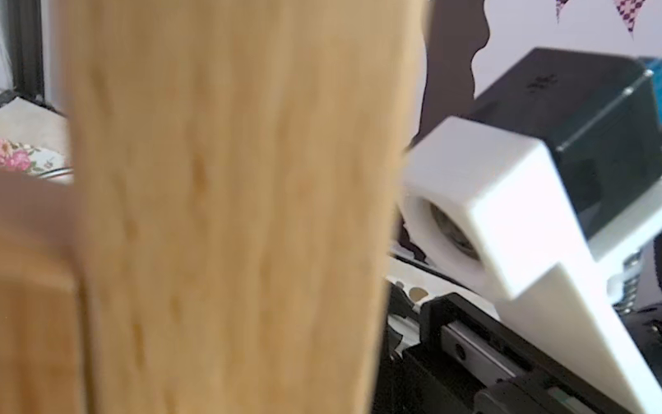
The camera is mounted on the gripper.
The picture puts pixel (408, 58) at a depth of 4.2 cm.
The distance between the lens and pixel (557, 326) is 15.9 cm.
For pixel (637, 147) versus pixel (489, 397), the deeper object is pixel (489, 397).
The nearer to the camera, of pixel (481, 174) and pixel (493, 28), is pixel (481, 174).
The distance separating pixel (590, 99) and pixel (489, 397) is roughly 8.3 cm.
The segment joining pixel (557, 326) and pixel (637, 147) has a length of 4.8 cm.
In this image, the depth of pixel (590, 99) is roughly 13.1 cm.
